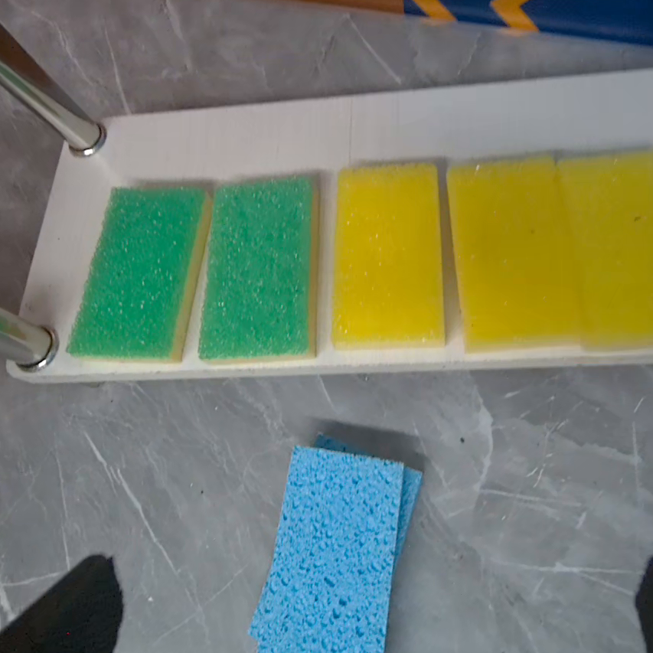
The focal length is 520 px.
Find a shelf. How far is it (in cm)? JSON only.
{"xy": [383, 116], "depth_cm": 38.4}
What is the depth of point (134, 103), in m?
0.507
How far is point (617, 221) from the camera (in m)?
0.309
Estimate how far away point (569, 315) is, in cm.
29.4
